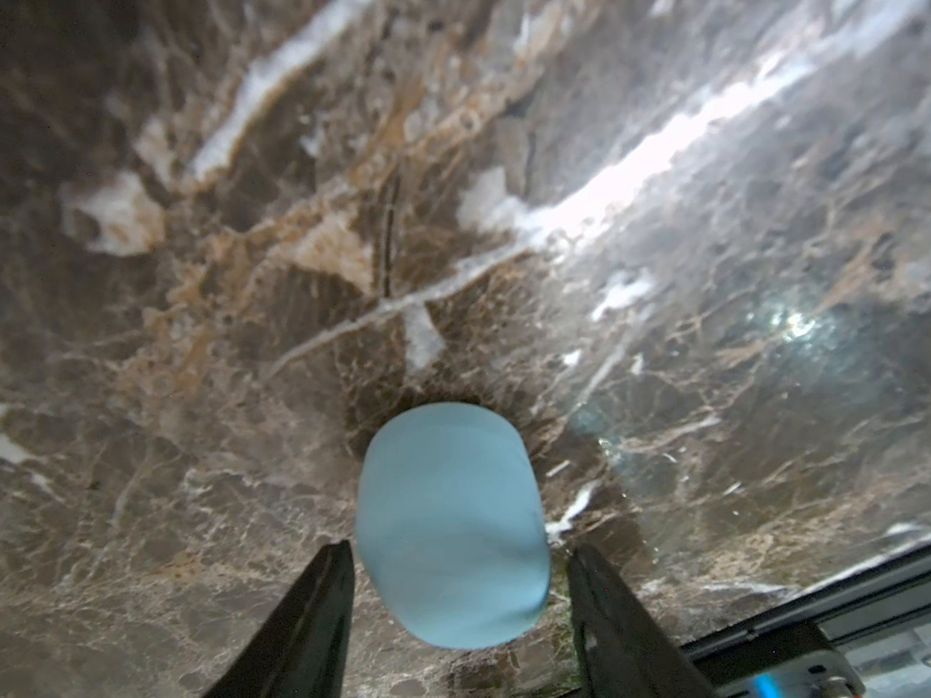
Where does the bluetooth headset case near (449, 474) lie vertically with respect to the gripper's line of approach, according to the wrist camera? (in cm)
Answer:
3.0cm up
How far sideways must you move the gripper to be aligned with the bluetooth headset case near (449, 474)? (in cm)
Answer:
0.2cm to the left
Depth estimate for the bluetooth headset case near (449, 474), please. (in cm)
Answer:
7.9cm
